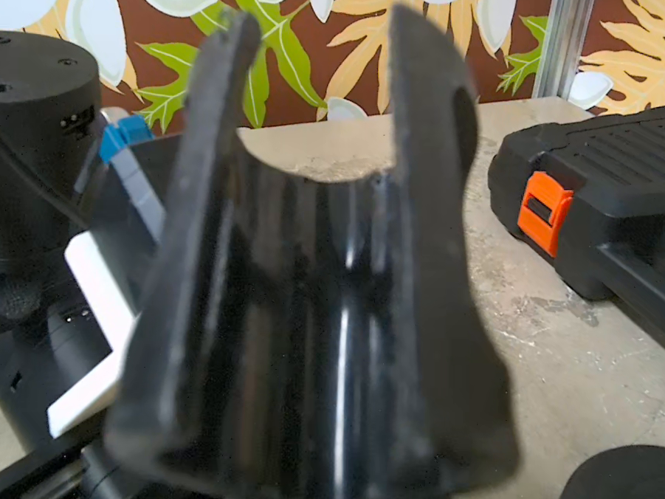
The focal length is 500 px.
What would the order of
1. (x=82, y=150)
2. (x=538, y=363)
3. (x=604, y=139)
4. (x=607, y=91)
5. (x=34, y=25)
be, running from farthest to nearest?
(x=607, y=91) > (x=34, y=25) > (x=604, y=139) > (x=538, y=363) > (x=82, y=150)

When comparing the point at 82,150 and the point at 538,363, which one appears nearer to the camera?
the point at 82,150

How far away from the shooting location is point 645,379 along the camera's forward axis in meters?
0.305

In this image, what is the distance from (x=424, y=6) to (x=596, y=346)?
17.99 inches

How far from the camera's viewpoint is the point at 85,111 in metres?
0.155

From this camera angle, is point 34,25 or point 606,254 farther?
point 34,25

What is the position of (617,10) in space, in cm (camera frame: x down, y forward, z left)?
(-28.5, 61.2, -36.3)

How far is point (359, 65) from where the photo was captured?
0.635m

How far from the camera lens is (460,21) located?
0.643 meters

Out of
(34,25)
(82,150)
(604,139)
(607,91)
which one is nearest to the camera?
(82,150)

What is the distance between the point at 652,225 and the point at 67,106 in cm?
33.2

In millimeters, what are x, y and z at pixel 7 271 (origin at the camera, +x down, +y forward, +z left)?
(6, 161, 106)

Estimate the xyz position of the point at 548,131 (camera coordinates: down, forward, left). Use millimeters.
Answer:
(-88, 388, -170)

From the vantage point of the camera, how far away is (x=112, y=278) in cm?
10.9

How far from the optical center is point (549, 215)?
0.356 metres

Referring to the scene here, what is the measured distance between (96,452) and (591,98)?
28.77 inches

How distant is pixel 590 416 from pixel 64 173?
282 millimetres

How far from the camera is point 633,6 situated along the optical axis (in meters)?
0.588

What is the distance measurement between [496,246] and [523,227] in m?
0.027

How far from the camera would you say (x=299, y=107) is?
2.111 ft

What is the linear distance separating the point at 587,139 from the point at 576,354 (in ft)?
0.516

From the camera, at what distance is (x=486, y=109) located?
0.638 meters
